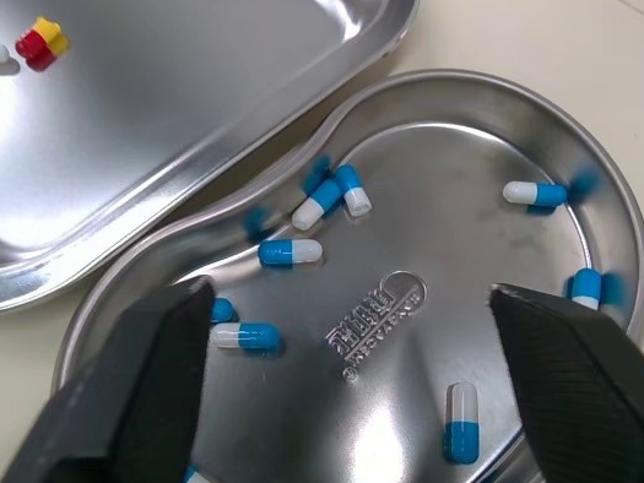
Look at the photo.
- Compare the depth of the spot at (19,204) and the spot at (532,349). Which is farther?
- the spot at (19,204)
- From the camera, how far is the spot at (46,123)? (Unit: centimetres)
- about 18.6 centimeters
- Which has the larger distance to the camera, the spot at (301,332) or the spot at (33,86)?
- the spot at (33,86)
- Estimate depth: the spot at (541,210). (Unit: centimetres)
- about 17.0 centimeters
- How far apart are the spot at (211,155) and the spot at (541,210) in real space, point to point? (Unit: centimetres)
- about 11.5 centimeters
